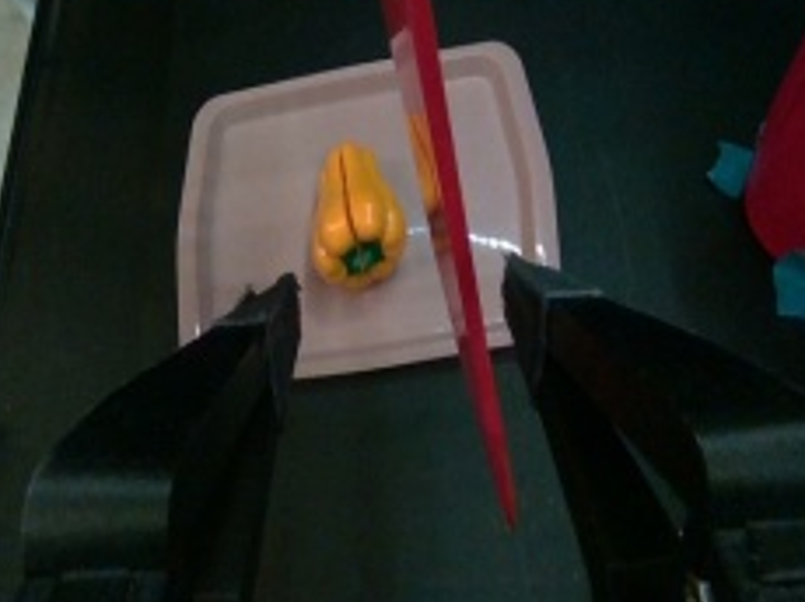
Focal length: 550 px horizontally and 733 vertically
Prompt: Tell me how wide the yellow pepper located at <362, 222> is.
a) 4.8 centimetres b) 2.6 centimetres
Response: a) 4.8 centimetres

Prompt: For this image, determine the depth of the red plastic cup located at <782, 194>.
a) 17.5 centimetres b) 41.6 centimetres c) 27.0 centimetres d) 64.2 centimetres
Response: c) 27.0 centimetres

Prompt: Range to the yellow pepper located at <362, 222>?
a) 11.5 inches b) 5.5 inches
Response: a) 11.5 inches

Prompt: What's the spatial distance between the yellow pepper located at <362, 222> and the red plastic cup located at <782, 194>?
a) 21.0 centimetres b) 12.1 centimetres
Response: a) 21.0 centimetres

